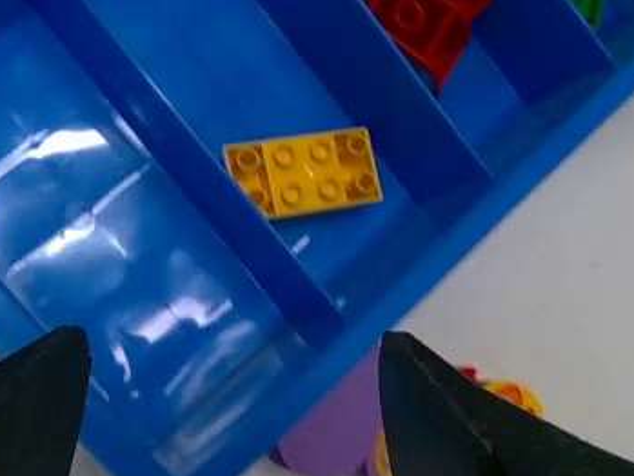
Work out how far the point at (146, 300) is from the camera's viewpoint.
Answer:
28.5 cm
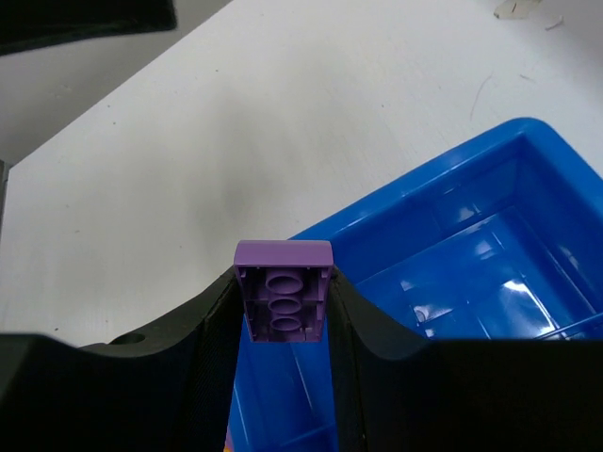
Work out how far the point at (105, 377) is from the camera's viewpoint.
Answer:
4.7 cm
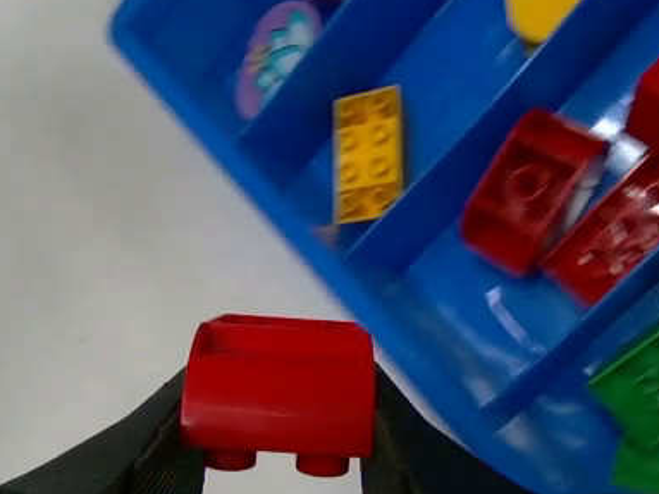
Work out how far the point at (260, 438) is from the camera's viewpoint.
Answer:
10.7 cm
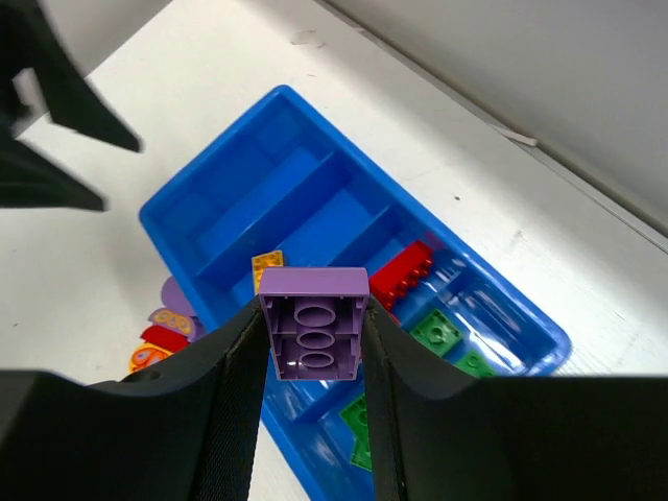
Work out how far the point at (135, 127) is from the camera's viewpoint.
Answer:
58.1 cm
